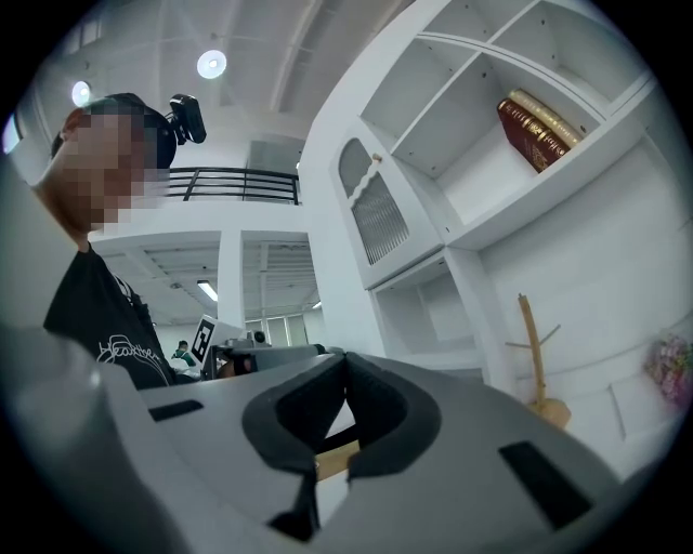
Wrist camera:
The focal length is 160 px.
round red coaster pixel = round red coaster not visible
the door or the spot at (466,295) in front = spot at (466,295)
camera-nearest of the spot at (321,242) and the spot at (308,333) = spot at (321,242)
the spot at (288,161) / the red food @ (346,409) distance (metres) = no red food in this image
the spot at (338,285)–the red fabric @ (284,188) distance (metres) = not in the image
